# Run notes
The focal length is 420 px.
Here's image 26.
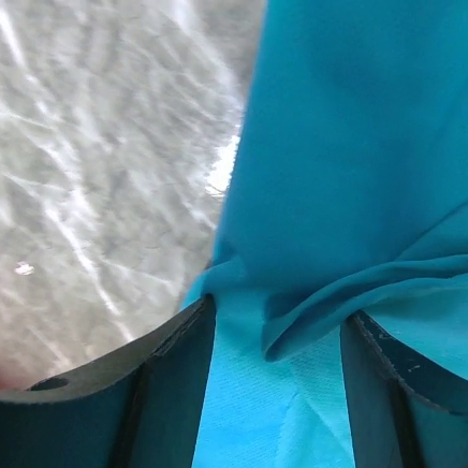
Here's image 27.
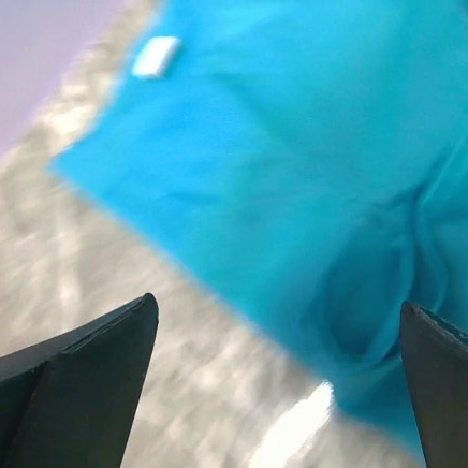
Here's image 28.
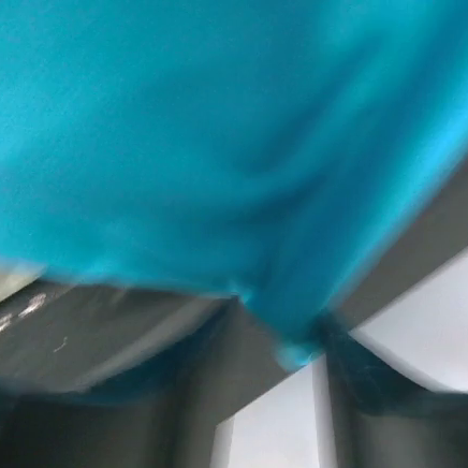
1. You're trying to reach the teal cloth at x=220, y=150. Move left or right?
Left.
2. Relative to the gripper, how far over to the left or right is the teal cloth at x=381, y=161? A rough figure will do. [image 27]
Right 49 mm.
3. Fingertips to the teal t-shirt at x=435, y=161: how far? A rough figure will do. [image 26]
About 72 mm.
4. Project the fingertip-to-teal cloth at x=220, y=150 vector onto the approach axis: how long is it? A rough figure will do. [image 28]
About 26 mm.
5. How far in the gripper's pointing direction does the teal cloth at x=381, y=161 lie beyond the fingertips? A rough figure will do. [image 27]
About 93 mm.
